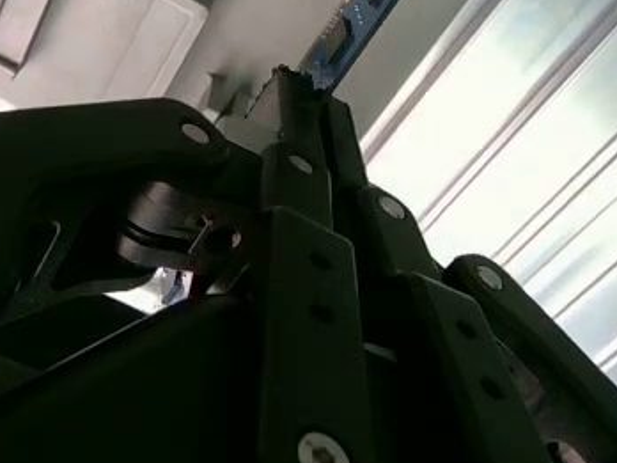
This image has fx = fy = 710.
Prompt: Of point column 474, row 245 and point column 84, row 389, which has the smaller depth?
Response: point column 84, row 389

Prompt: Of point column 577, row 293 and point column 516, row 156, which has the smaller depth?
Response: point column 516, row 156

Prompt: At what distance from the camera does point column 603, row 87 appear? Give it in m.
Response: 0.259 meters

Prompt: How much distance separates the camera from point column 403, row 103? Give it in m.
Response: 0.261 meters

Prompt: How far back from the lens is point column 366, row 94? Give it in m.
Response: 0.253 meters

